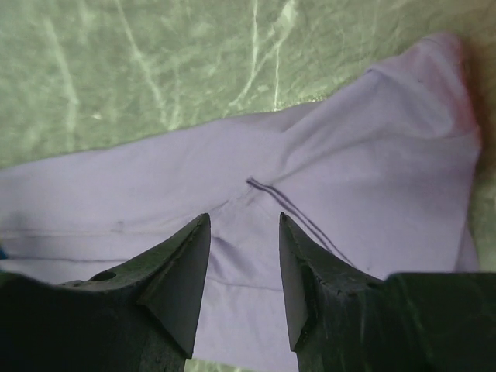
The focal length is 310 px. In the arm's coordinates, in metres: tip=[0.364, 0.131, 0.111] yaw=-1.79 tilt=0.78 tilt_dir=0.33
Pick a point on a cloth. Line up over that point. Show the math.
Cloth: at (369, 166)
Spot straight below the gripper: (308, 182)
Offset right in the picture ~ 0.044 m
Offset up in the picture ~ 0.017 m
Picture right, in the arm's axes = (cos(yaw), sin(yaw)) = (cos(-1.79), sin(-1.79)) = (-0.217, -0.976)
Picture up, in the arm's axes = (-sin(yaw), cos(yaw)) = (0.976, -0.217)
Move = offset right * picture right + offset up * picture up = 0.044 * (-0.217, -0.976) + 0.017 * (0.976, -0.217) = (0.007, -0.047) m
Target = tip + move = (0.364, 0.131) + (0.007, -0.047) = (0.371, 0.084) m
Length of the move = sqrt(0.007**2 + (-0.047)**2) = 0.048 m
Lined up before moving (within 0.02 m)? 0.048 >= 0.02, so no
